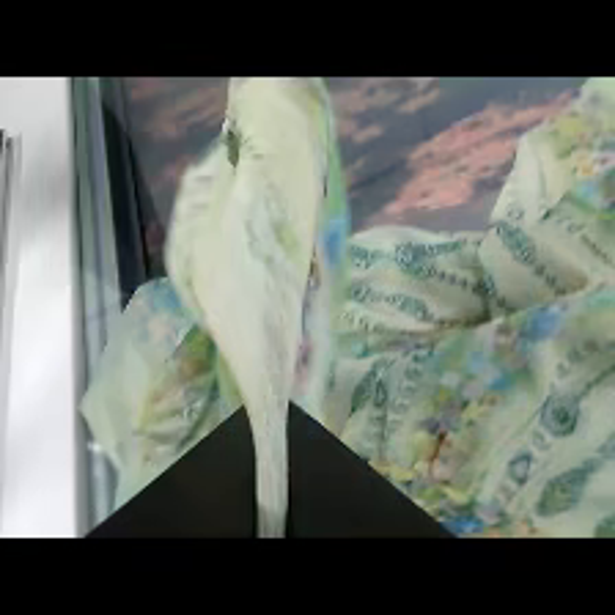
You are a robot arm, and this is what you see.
From the lens, the spot at x=492, y=437 is about 0.368 m away.
Between the spot at x=547, y=336 and the spot at x=558, y=207, the greater distance from the camera belongs to the spot at x=558, y=207.
Between the spot at x=350, y=432 and the spot at x=78, y=426, the distance is 0.227 m.
Between the spot at x=451, y=168 and the spot at x=350, y=432, the nearer to the camera turns out to be the spot at x=350, y=432.
The camera is separated from the spot at x=78, y=426 by 0.508 m.
The z-distance from the camera to the spot at x=536, y=111 is 0.503 m.
